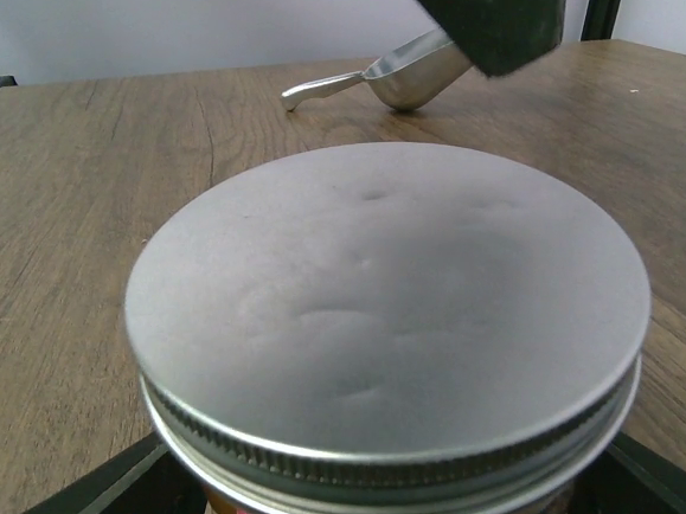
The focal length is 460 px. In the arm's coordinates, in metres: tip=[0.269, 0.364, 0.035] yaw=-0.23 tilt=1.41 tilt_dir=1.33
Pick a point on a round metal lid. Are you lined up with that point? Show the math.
Round metal lid: pixel (401, 304)
Going straight down, the gripper lands at: (384, 442)
Gap right in the image ≈ 0.001 m
Gap up in the image ≈ -0.006 m (as if seen from straight overhead; perspective puts the point's pixel above the landing spot)
Image right, in the arm's axes = (cos(yaw), sin(yaw)) = (cos(-0.23), sin(-0.23)) = (0.974, -0.228)
Image up, in the arm's axes = (-sin(yaw), cos(yaw)) = (0.228, 0.974)
Move = gap right * image right + gap up * image up = 0.001 * (0.974, -0.228) + (-0.006) * (0.228, 0.974) = (0.000, -0.006) m
Target = tip + move = (0.269, 0.364) + (0.000, -0.006) = (0.269, 0.358) m
Distance to move = sqrt(0.000^2 + (-0.006)^2) = 0.006 m
Lined up (within 0.02 m)? 0.006 < 0.02, so yes
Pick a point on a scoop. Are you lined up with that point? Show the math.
Scoop: pixel (406, 77)
Going straight down, the gripper lands at: (384, 442)
Gap right in the image ≈ 0.016 m
Gap up in the image ≈ 0.286 m
Image right, in the arm's axes = (cos(yaw), sin(yaw)) = (cos(-0.23), sin(-0.23)) = (0.974, -0.228)
Image up, in the arm's axes = (-sin(yaw), cos(yaw)) = (0.228, 0.974)
Move = gap right * image right + gap up * image up = 0.016 * (0.974, -0.228) + 0.286 * (0.228, 0.974) = (0.081, 0.275) m
Target = tip + move = (0.269, 0.364) + (0.081, 0.275) = (0.350, 0.639) m
Distance to move = sqrt(0.081^2 + 0.275^2) = 0.287 m
Lined up (within 0.02 m)? 0.287 >= 0.02, so no
